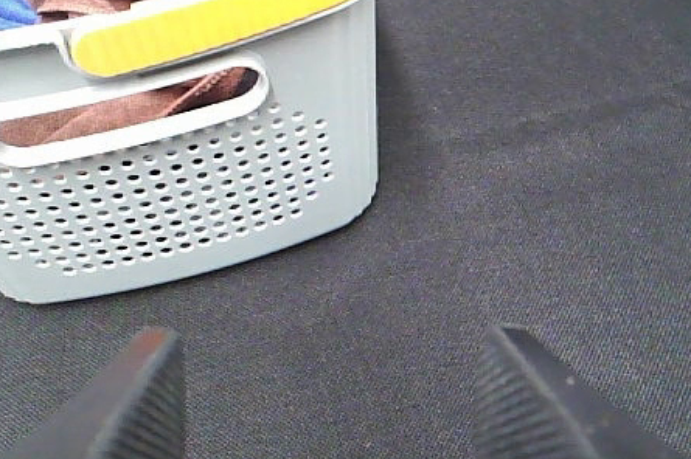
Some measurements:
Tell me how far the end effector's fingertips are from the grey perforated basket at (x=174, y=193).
26.2 cm

